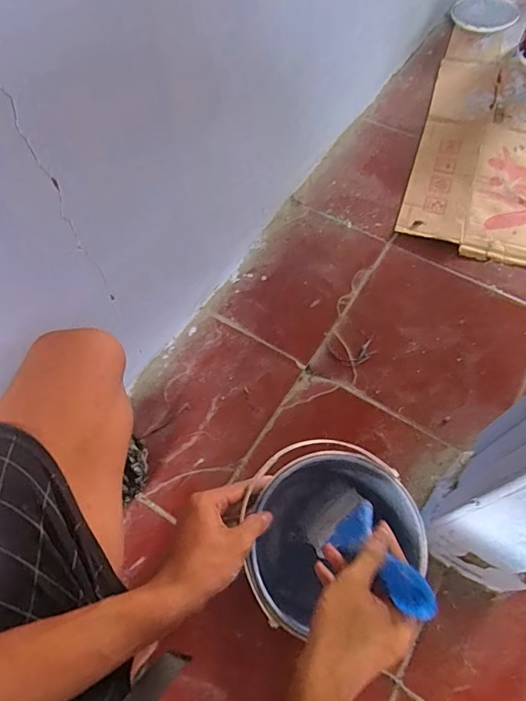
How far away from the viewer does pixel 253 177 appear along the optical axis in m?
0.837

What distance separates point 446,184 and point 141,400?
78.5 cm

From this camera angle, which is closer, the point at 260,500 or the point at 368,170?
the point at 260,500

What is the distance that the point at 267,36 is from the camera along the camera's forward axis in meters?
0.662

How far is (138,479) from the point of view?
68.3 centimetres

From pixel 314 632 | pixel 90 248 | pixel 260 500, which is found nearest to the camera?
pixel 314 632

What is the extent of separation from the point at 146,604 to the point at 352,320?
1.961 feet

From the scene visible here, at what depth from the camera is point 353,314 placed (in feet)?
2.773

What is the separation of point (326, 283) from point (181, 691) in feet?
2.198

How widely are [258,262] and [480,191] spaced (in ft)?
1.674

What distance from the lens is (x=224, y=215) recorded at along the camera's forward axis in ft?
2.643

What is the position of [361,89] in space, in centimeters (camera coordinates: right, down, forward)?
(22.5, -59.7, 104.5)

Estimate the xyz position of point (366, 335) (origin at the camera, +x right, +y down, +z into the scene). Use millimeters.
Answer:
(186, -27, 821)

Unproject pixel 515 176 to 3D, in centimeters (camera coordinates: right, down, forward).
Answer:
(56.2, -38.8, 101.3)

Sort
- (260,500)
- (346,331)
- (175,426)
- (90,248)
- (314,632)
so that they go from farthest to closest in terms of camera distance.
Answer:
(346,331) > (175,426) > (90,248) > (260,500) > (314,632)

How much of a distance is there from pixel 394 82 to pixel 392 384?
0.907 metres

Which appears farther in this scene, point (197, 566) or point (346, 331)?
point (346, 331)

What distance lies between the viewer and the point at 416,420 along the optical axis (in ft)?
2.420

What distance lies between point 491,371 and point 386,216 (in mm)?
389

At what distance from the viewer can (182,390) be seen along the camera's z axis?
30.64 inches

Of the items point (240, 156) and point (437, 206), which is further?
point (437, 206)

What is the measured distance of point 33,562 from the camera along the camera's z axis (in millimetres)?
375

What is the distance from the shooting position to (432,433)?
2.382 feet
